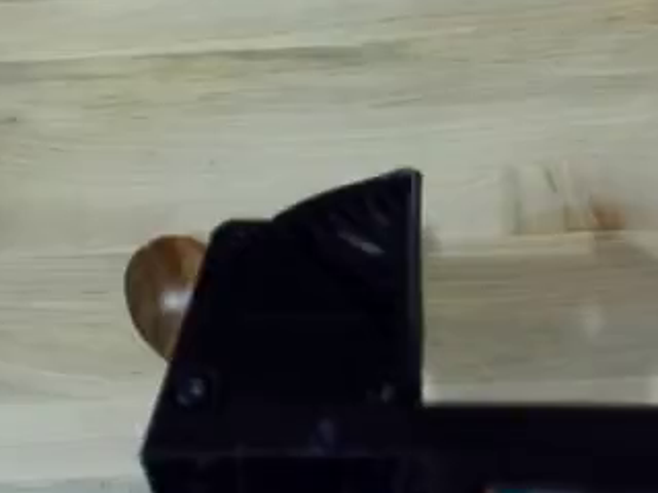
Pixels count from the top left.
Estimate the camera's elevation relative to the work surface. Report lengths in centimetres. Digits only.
49.3
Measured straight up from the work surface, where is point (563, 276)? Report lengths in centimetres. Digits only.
0.0
